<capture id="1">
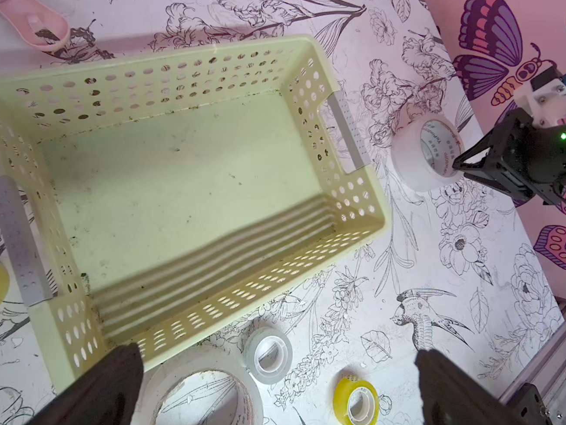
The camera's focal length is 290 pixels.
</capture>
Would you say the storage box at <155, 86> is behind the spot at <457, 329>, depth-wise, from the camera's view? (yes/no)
No.
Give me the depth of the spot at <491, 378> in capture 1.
Approx. 0.43 meters.
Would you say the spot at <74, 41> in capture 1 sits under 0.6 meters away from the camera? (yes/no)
Yes.
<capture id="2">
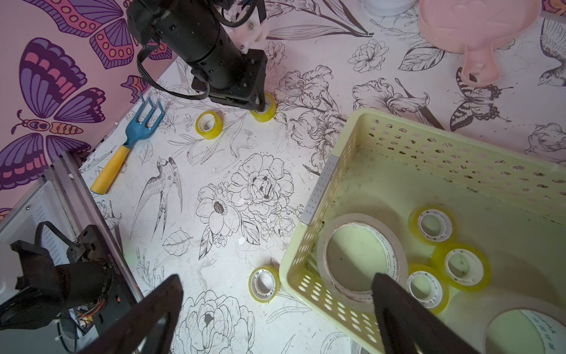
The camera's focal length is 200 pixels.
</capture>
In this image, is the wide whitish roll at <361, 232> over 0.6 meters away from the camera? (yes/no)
No.
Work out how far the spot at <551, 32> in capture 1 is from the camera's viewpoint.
Approx. 0.44 meters.
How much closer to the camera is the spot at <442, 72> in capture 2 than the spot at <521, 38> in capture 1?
0.16 meters.
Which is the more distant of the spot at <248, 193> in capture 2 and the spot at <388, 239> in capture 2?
The spot at <248, 193> in capture 2.
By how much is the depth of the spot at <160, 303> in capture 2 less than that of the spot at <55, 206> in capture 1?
0.17 meters.
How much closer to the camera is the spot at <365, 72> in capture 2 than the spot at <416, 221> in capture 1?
0.09 meters.
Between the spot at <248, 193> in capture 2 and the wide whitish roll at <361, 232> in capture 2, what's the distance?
Approx. 0.18 meters.
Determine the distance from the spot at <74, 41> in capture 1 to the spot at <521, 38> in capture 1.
Approx. 0.63 meters.
